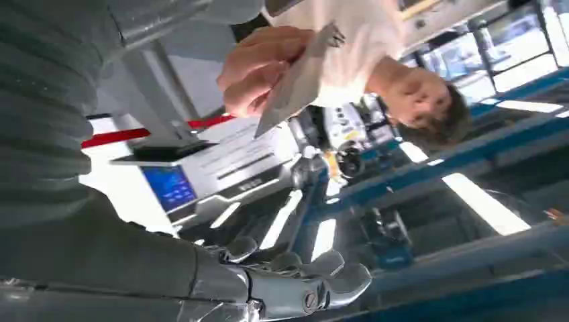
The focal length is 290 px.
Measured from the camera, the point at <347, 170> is 1.802 m away.
